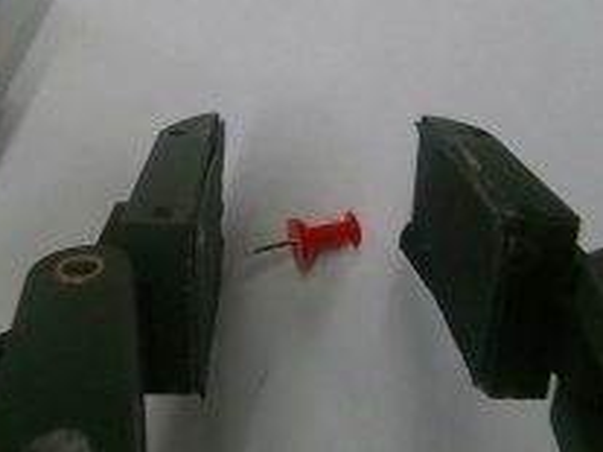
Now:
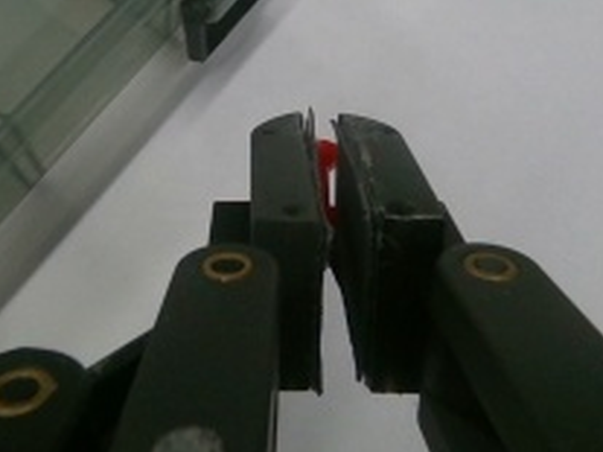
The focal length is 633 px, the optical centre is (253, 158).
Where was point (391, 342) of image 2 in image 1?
on the gripper
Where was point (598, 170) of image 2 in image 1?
hidden
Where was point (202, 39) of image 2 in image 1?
out of view
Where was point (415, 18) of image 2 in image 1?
[202, 43]
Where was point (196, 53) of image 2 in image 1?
out of view
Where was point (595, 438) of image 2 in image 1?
on the gripper
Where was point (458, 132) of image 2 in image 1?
[290, 172]
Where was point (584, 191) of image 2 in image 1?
hidden
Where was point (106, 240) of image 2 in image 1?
out of view
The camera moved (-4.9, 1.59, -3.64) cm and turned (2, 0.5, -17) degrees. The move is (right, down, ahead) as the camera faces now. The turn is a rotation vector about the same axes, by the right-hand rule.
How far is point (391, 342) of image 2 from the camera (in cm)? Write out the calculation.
Same point in image 1: it moves with the camera, so can't triangulate
Depth by eye ≈ 7.9 cm
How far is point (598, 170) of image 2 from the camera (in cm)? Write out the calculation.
Same point in image 1: hidden, so can't triangulate
Depth by eye ≈ 16.8 cm
